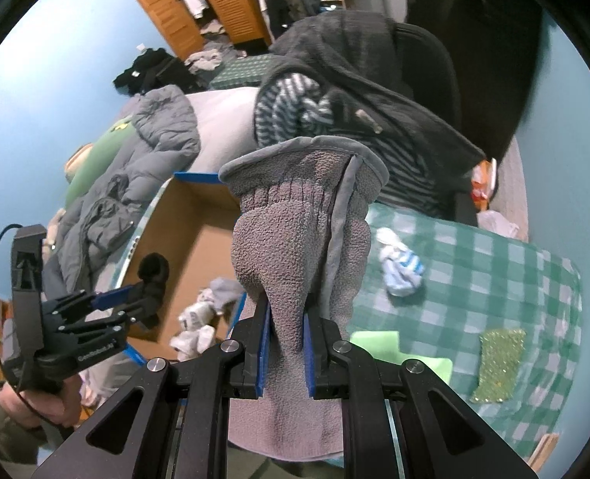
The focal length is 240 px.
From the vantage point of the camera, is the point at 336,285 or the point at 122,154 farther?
the point at 122,154

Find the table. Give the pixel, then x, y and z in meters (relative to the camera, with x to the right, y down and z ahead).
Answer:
[490, 269], at (0.292, 0.044, 0.266)

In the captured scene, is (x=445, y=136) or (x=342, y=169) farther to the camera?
(x=445, y=136)

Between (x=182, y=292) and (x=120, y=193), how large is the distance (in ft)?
2.793

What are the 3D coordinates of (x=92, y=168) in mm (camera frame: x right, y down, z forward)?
(-1268, -453, 1063)

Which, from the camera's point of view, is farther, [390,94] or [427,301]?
[390,94]

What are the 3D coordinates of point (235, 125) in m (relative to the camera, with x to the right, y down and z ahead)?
(-0.269, -0.523, 0.981)

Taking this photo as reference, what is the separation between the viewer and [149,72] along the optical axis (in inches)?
50.37

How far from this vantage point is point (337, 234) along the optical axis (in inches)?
4.77

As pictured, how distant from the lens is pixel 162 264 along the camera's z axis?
0.720 ft

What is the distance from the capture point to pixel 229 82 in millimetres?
1460

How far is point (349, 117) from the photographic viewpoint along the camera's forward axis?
1.392ft

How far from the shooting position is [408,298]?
0.293 m

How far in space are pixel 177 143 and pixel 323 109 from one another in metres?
0.762

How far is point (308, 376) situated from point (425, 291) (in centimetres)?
27.8

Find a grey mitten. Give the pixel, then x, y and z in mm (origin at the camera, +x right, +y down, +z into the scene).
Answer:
(292, 238), at (-1, 0, 111)

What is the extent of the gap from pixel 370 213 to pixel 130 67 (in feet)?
7.668

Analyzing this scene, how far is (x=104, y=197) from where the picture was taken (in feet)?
2.754

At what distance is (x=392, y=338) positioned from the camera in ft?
0.899
